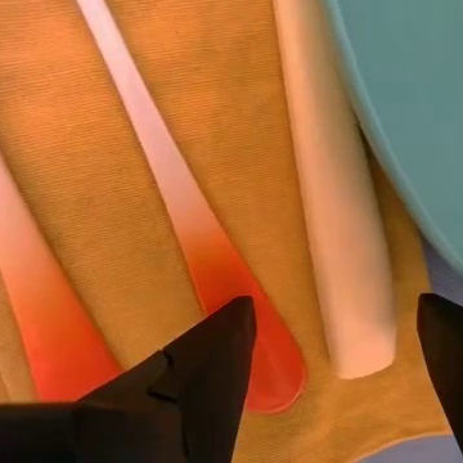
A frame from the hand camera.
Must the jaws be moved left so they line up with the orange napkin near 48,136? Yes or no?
Yes.
